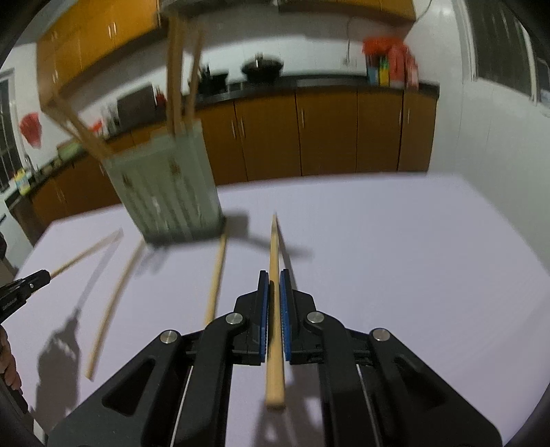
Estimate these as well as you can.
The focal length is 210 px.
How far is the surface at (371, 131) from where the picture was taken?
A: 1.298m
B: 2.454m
A
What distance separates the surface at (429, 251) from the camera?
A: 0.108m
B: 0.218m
B
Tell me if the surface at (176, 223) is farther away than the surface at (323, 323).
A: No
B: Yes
B
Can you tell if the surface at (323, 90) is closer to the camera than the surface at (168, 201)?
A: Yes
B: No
B
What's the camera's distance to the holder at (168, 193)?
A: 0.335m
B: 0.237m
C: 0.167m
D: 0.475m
B
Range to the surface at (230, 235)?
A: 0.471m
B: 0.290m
B
